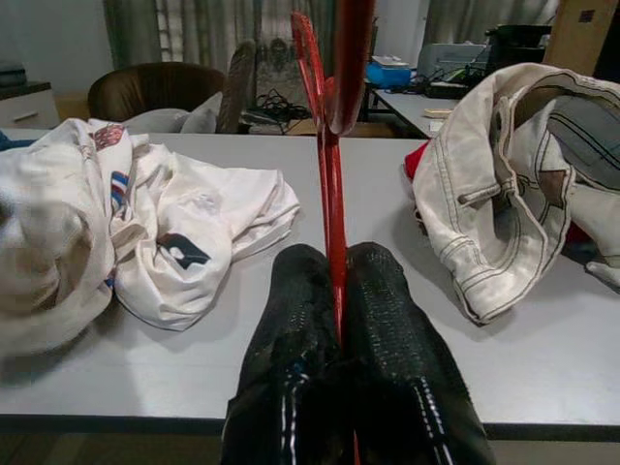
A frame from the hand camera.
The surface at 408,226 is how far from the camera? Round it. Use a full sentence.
The camera sees the surface at 408,226 at a depth of 47 cm.
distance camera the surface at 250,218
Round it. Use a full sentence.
In this image, the depth of the surface at 250,218 is roughly 43 cm.
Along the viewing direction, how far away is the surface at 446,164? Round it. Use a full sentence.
The surface at 446,164 appears at a camera distance of 36 cm.
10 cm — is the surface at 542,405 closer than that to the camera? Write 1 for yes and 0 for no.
0
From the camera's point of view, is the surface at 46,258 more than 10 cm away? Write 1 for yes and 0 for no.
1
